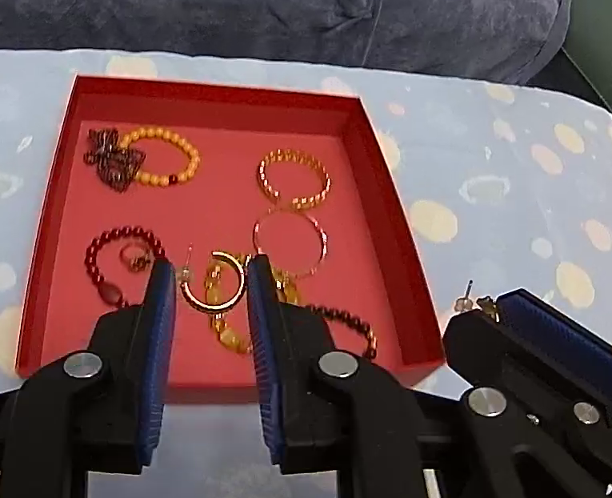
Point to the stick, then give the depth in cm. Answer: Can't see any stick.
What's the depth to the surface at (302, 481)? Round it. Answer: 27 cm.
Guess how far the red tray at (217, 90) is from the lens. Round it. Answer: 37 cm.
